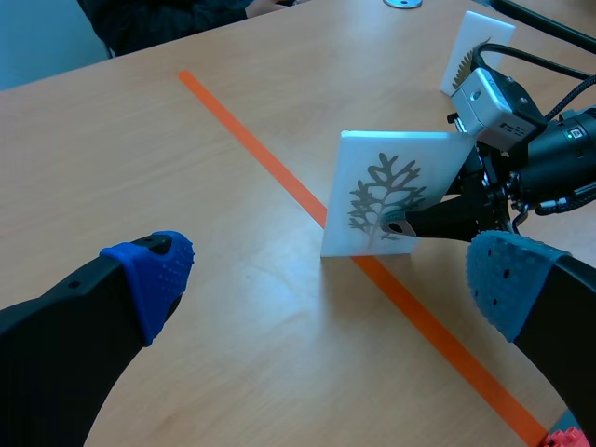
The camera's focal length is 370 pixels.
### Say the depth of pixel 439,301. I need it in centimeters. Number only.
33

### How far back from the lens is pixel 393,154? I need it in centimeters. Number only.
25

### What's the camera depth reading for pixel 143,233? I need it in centimeters. Number only.
36

### For this image, is pixel 12,353 less than 2.8 cm away from the camera? True or false?
false

